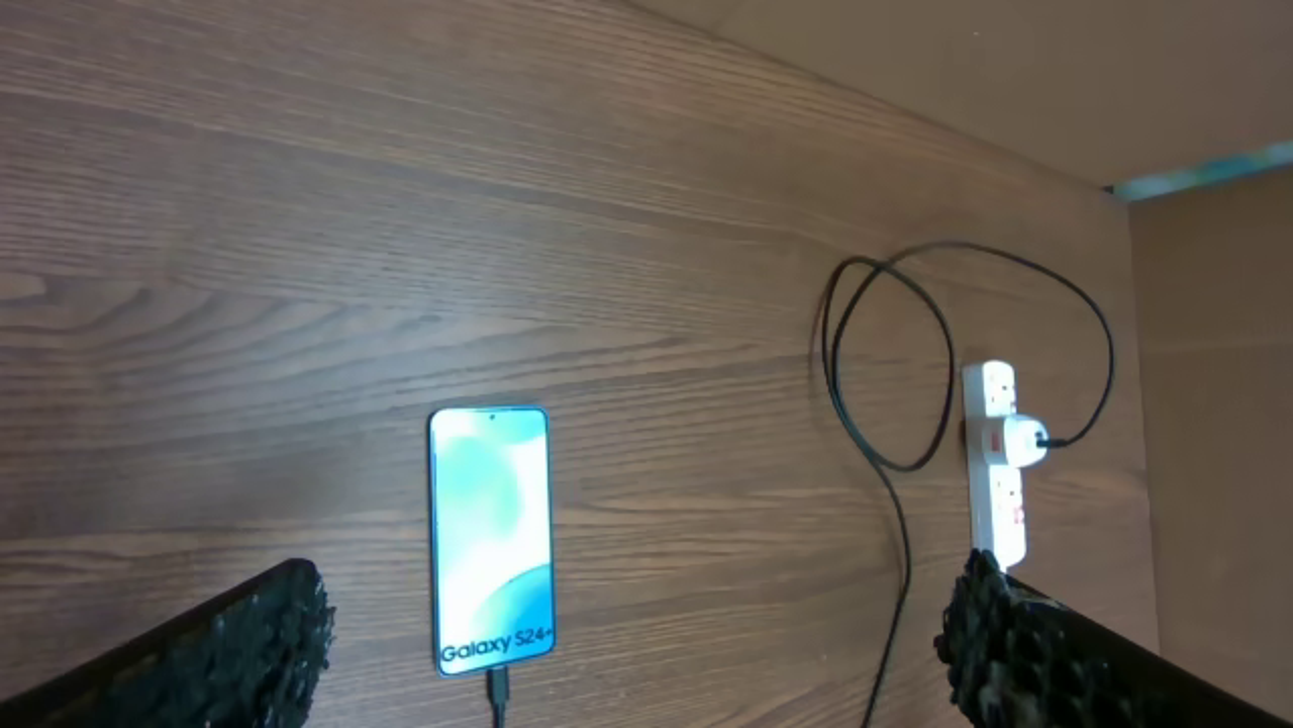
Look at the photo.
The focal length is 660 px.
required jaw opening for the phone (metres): 0.074
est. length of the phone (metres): 0.157
